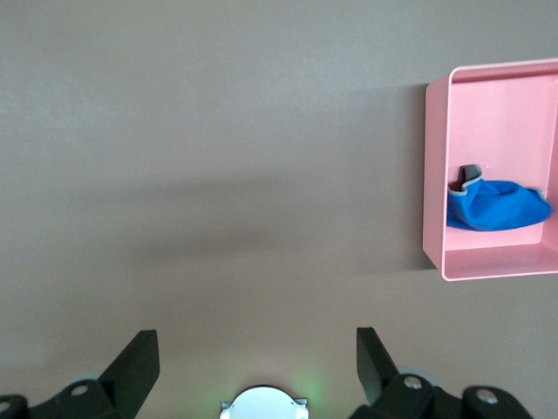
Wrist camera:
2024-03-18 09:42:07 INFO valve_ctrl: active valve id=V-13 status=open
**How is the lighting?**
Soft and somewhat dim

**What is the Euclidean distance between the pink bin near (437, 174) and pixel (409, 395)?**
0.499m

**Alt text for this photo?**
A robot gripper faces a grey surface with a blue fabric item in a pink bin.

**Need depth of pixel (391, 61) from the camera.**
0.550m

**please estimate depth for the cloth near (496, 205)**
0.554m

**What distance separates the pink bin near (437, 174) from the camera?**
0.536m

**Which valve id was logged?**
The logged valve id is V-13.

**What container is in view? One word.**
Bin

